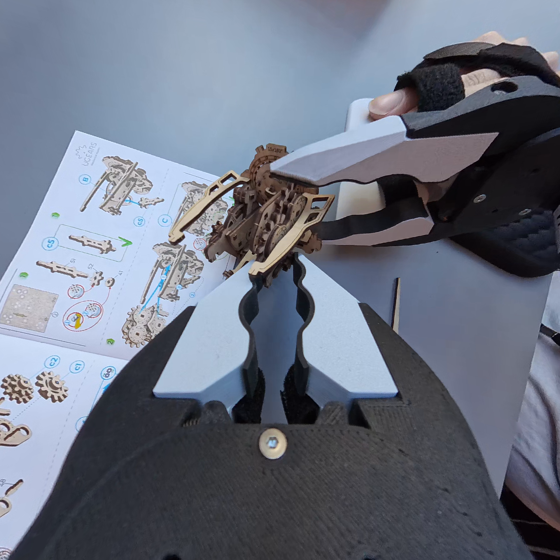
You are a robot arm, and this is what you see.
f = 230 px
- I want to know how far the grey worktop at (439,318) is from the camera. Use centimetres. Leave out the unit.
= 21.2
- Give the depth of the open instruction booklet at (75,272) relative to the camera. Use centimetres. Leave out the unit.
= 16.4
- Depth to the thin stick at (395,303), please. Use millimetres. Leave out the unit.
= 204
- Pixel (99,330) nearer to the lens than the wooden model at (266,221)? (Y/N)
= N
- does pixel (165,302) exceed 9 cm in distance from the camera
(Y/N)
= Y
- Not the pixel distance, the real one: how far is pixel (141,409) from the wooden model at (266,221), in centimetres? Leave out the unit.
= 9.1
